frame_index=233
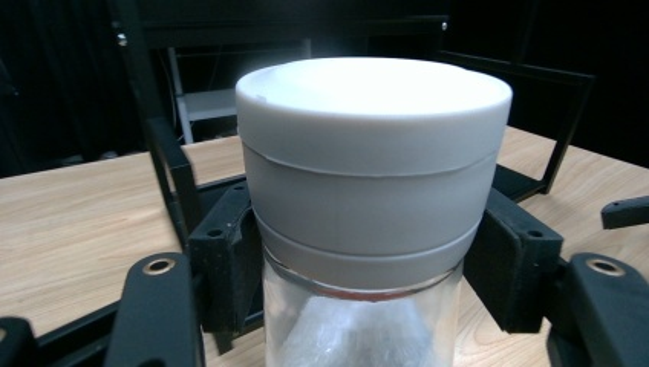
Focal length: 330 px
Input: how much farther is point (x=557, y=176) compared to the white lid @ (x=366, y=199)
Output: 0.367 m more distance.
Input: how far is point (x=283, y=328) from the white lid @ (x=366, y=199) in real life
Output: 0.042 m
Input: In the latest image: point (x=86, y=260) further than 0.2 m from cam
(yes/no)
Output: yes
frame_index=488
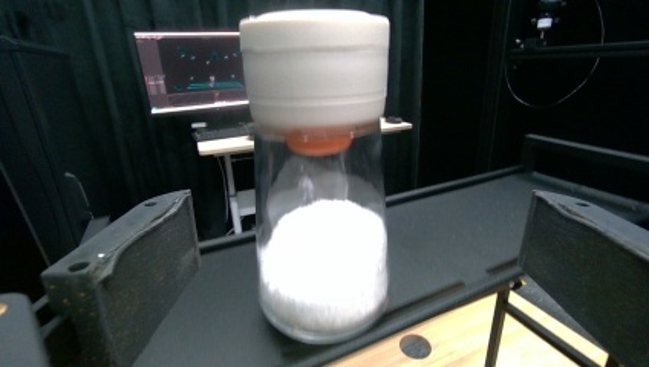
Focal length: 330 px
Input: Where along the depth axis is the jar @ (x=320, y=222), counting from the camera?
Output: It's 0.132 m away.
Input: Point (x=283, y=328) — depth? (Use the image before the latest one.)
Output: The camera is 0.080 m from point (x=283, y=328).
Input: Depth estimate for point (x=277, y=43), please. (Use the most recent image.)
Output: 0.110 m.
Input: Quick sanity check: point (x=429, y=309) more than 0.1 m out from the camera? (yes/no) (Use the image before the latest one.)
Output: no
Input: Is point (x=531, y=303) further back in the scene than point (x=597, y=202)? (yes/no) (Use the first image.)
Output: no
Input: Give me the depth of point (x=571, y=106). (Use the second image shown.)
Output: 1.130 m or so.
